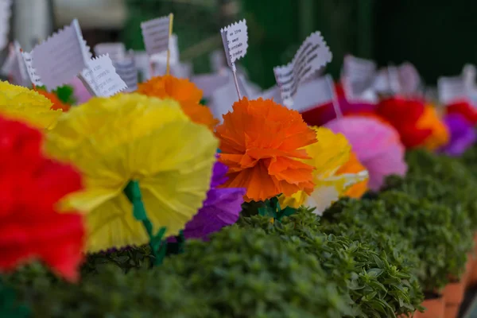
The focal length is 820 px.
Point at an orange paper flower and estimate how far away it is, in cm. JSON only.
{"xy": [265, 149], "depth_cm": 60.1}
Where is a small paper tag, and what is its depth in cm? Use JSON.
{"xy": [302, 66], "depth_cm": 72.1}
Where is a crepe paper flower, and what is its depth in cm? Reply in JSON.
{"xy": [137, 159], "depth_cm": 51.3}
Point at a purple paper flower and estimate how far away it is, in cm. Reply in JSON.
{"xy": [216, 207], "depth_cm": 58.8}
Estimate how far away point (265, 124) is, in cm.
60.4
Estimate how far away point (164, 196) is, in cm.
52.9
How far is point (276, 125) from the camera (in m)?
0.604
